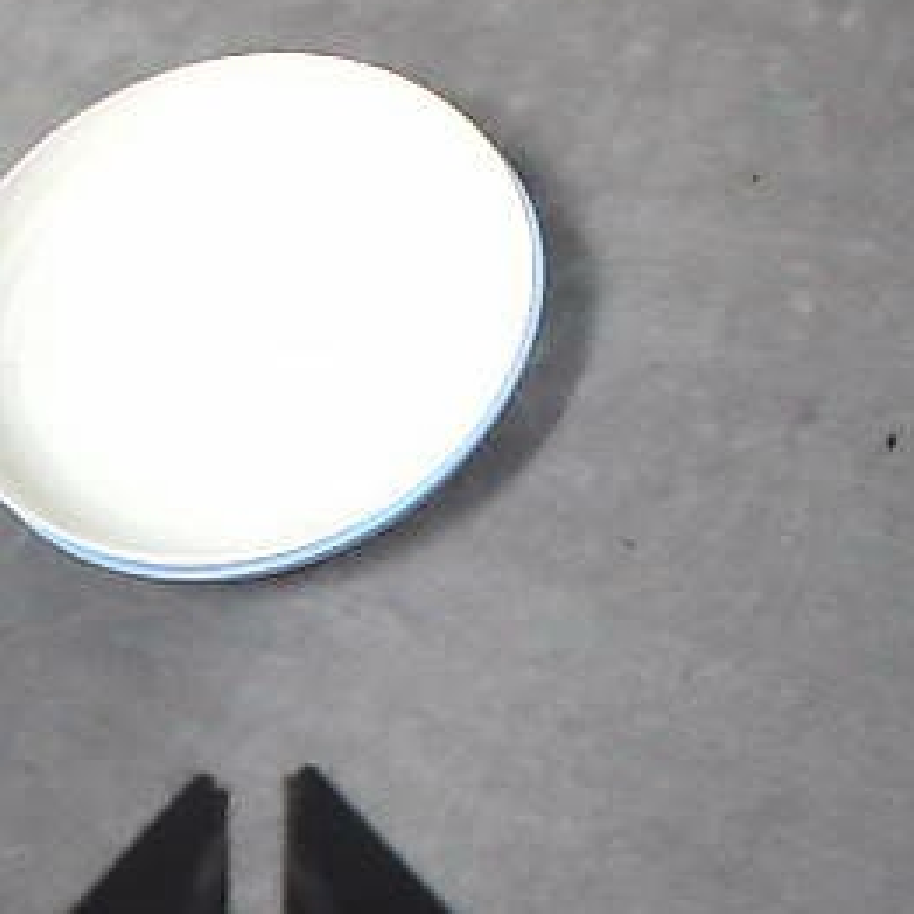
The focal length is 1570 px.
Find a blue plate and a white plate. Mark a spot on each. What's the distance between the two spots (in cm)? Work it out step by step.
Blue plate: pixel (306, 551), depth ≈ 45.9 cm
White plate: pixel (232, 299), depth ≈ 53.8 cm
Gap across the image ≈ 8.4 cm
Depth gap = 53.8 - 45.9 = 7.9 cm
Distance = sqrt(gap across the image^2 + depth gap^2) = sqrt(8.4^2 + 7.9^2) = 11.5 cm
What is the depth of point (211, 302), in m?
0.54
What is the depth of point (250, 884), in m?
0.44
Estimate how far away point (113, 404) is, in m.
0.53
